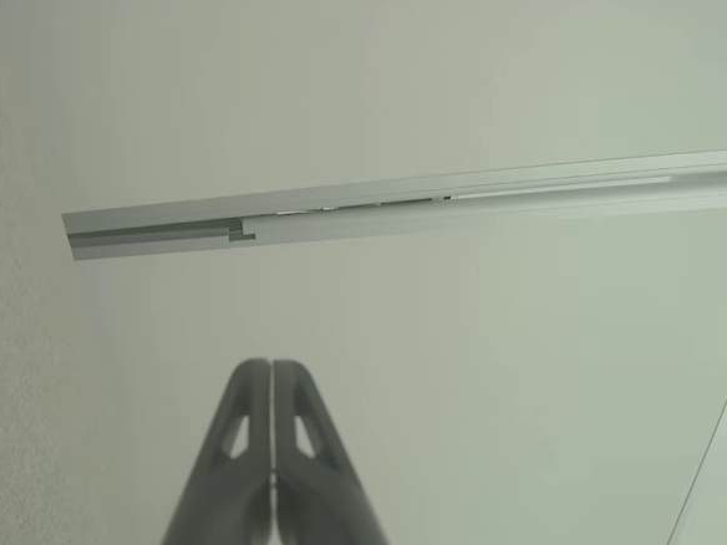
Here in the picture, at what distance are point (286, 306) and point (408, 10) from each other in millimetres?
294

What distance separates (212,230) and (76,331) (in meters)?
0.192

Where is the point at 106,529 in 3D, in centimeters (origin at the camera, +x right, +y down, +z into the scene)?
(-18.9, 19.1, 42.6)

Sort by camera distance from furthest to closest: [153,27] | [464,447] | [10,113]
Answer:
[464,447], [153,27], [10,113]

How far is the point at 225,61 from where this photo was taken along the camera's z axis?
497mm

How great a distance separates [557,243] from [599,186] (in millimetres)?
64

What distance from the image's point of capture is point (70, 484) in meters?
0.359

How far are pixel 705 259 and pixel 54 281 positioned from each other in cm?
60.4

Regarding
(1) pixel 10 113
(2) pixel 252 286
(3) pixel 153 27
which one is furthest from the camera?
(2) pixel 252 286

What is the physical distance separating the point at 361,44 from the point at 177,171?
19.7 cm

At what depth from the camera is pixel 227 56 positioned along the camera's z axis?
19.50 inches

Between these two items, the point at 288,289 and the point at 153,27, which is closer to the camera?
the point at 153,27

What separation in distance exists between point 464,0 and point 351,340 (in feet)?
1.101

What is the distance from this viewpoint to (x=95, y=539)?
0.391 metres

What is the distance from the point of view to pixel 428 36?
1.661 ft

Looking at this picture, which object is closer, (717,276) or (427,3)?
(427,3)

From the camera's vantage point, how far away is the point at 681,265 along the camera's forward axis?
0.655 metres

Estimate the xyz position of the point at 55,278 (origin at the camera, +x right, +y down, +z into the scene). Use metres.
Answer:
(-0.205, 0.004, 0.386)

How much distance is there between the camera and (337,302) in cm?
62.4

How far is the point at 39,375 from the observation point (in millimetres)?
330

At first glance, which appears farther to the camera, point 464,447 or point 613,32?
point 464,447

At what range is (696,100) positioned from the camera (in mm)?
566

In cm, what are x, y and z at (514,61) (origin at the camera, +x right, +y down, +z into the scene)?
(12.2, -17.2, 52.7)
